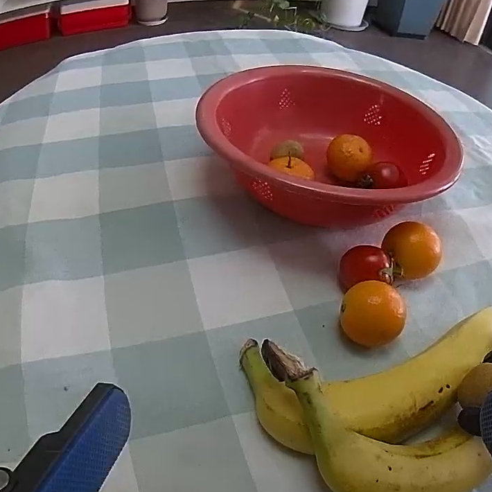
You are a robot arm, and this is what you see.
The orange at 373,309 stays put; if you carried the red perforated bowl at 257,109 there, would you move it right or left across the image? right
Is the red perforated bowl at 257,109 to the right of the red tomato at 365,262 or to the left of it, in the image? left
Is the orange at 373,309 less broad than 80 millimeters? yes
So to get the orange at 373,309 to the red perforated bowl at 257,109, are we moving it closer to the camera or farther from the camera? farther
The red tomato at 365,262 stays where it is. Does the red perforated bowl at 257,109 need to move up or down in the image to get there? down
